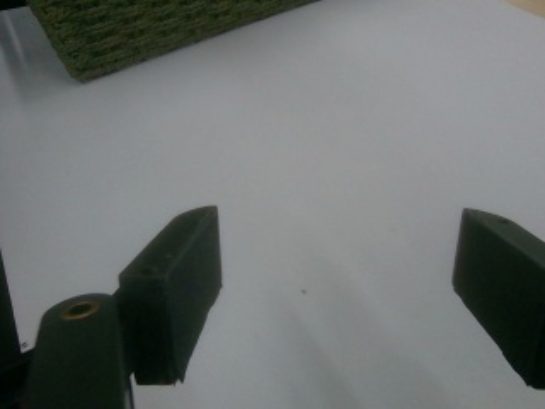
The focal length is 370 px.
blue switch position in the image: No blue switch in this image
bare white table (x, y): x=353, y=154
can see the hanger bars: 0
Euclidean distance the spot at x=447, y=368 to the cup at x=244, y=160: Not in view
